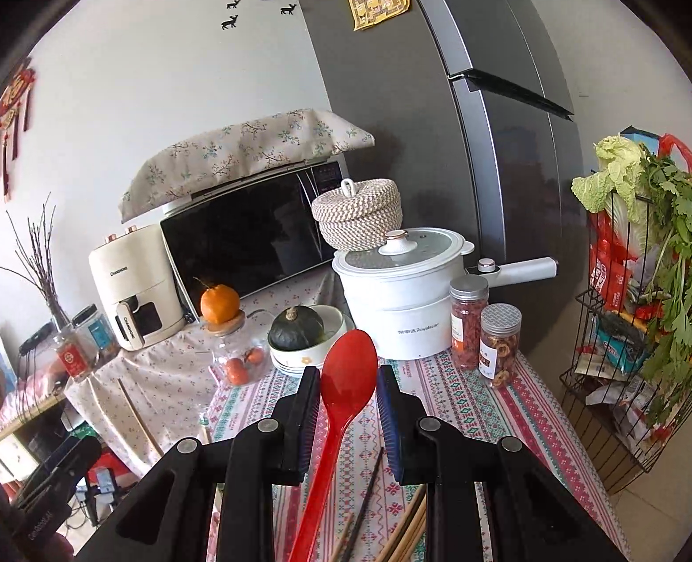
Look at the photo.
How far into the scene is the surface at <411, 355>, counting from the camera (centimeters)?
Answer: 43.1 cm
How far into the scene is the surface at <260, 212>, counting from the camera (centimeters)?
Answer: 57.9 cm
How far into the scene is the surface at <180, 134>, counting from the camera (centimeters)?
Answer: 67.9 cm
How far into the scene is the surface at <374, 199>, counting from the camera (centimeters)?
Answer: 42.8 cm
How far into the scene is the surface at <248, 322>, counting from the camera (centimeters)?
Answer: 50.8 cm
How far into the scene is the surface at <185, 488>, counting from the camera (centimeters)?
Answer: 4.2 cm
